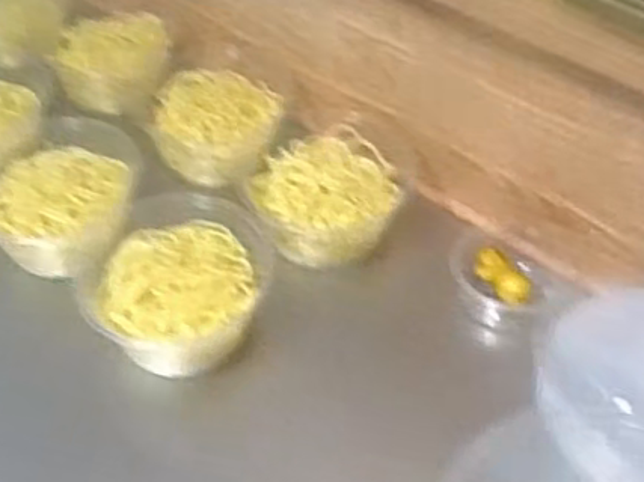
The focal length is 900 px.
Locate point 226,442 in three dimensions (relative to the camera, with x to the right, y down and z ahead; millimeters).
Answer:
(-87, 185, 824)

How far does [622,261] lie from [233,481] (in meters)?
0.39

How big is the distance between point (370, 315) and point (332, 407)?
0.10 meters

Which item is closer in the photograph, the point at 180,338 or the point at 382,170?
the point at 180,338

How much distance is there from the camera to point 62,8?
3.582 ft

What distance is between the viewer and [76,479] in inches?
29.45

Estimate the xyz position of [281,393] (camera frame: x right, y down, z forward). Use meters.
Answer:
(-0.039, 0.145, 0.850)

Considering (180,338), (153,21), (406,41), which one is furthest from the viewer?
(153,21)

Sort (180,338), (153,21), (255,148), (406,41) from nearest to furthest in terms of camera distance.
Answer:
(180,338) → (406,41) → (255,148) → (153,21)

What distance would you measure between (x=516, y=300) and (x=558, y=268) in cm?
4.7

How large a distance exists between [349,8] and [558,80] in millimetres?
222

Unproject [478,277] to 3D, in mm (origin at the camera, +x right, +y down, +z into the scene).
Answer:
(140, 33, 811)

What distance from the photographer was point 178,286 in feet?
2.48

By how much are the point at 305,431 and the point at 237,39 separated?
16.73 inches

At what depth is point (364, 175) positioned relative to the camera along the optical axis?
84.5 centimetres

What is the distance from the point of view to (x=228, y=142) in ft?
2.95

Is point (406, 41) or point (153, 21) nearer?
point (406, 41)

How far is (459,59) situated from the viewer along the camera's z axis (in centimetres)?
77.9

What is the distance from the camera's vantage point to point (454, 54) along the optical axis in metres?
0.78

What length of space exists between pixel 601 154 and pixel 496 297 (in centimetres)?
16.0

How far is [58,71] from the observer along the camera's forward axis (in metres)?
0.99

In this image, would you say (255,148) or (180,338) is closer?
(180,338)

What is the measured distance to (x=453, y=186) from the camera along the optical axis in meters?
0.88
